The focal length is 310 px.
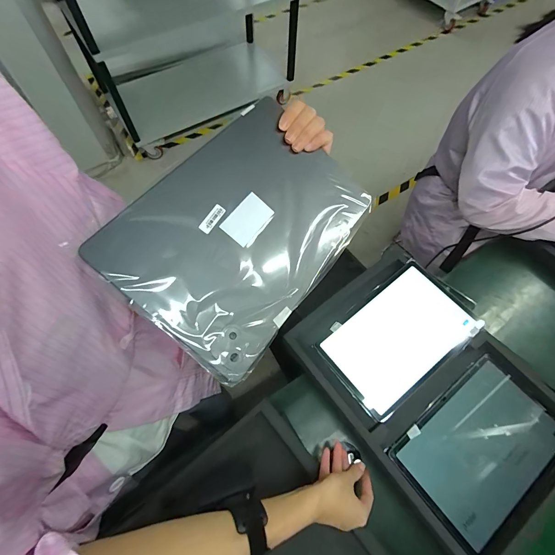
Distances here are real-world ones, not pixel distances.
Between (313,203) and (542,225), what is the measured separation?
23.90 inches

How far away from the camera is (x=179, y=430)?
1156 millimetres

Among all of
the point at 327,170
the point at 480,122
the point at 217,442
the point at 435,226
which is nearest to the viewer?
the point at 327,170

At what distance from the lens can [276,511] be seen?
0.35 metres

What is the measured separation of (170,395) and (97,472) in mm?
115

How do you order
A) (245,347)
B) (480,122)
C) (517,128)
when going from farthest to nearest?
(480,122) → (517,128) → (245,347)

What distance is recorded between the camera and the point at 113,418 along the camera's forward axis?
358 mm

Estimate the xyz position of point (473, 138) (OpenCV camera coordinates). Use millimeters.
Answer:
(437, -309, 691)

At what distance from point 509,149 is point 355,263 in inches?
21.30

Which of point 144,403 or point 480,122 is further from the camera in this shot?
point 480,122

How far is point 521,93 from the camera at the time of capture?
58.3cm

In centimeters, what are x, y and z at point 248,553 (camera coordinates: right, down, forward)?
(-2.9, 27.5, 30.9)

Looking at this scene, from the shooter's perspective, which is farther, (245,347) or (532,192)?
(532,192)

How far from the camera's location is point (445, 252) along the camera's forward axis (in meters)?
0.94

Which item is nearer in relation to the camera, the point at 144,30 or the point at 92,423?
the point at 92,423

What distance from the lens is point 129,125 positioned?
1.69 metres

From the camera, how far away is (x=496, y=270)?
0.71 meters

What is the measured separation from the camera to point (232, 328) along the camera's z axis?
0.885 ft

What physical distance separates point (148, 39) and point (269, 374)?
6.884 feet

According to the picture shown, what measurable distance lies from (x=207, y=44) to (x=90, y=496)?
2594 millimetres

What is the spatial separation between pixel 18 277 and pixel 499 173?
2.596ft

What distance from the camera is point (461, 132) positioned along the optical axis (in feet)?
2.56

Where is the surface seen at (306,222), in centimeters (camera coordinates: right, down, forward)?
(3.0, -5.8, 32.7)
